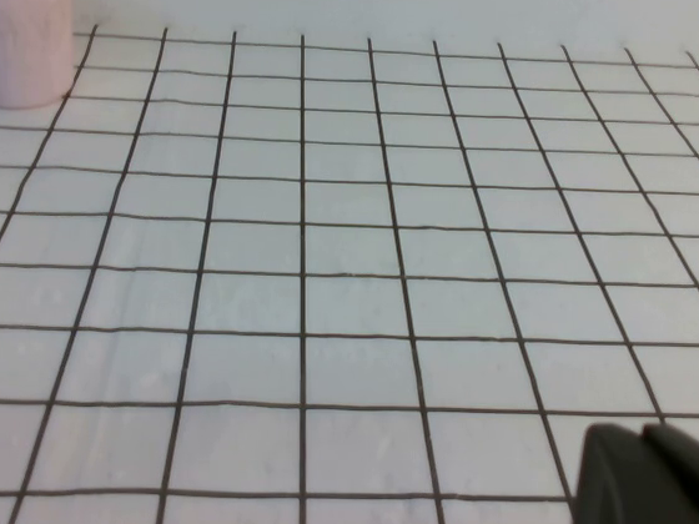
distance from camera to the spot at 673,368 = 0.340 m
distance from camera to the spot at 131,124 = 0.437 m
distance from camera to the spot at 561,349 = 0.341 m
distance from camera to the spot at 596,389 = 0.326 m
